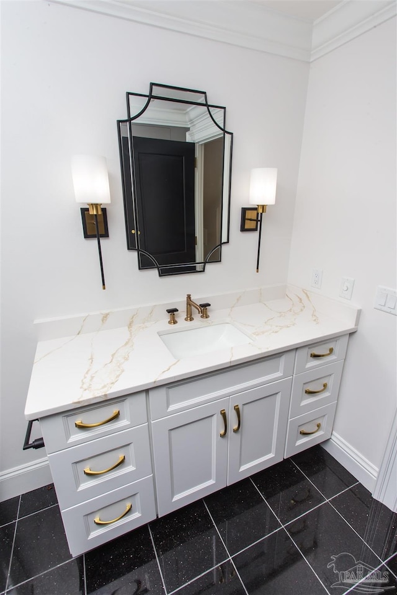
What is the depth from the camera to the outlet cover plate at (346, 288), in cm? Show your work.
Edges: (348, 277), (344, 299)
True size parallel to the image plane ≈ 11.7 cm
Size in the image = √((348 − 344)² + (299 − 277)²) = 22 px
Focal length ≈ 280 px
Distance from the camera = focal length × true size ÷ size in the image = 280 × 11.7 ÷ 22 = 148.9 cm
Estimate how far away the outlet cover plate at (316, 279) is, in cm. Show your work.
Edges: (318, 269), (315, 288)
True size parallel to the image plane ≈ 11.5 cm
Size in the image = √((318 − 315)² + (288 − 269)²) = 19 px
Distance from the camera = focal length × true size ÷ size in the image = 280 × 11.5 ÷ 19 = 169.5 cm
